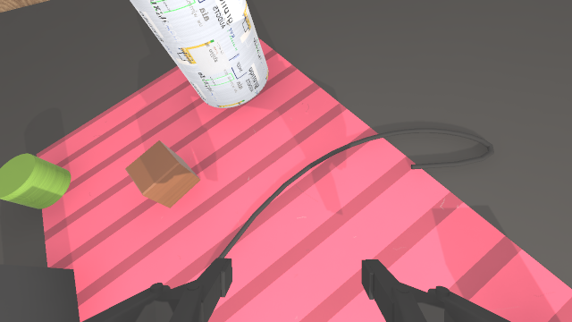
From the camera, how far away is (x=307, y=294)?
144 millimetres

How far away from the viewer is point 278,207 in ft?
0.569

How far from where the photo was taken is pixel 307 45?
0.251 m

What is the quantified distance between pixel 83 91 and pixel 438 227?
394 millimetres

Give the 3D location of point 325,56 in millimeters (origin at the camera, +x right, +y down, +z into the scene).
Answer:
(40, -104, 237)

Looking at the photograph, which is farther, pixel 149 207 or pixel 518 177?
pixel 149 207

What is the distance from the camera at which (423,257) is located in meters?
0.141

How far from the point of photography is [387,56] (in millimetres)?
221

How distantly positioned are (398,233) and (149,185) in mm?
169

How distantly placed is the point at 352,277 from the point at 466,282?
0.061 meters

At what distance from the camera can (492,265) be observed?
0.133 m

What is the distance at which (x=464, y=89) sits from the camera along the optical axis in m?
0.189

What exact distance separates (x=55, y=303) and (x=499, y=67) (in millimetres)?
367

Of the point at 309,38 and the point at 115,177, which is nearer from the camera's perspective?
the point at 115,177

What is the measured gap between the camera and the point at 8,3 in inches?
20.09

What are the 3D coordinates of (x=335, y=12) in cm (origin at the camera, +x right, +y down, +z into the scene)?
(5.5, -16.5, 26.6)

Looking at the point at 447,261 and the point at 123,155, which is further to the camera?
the point at 123,155
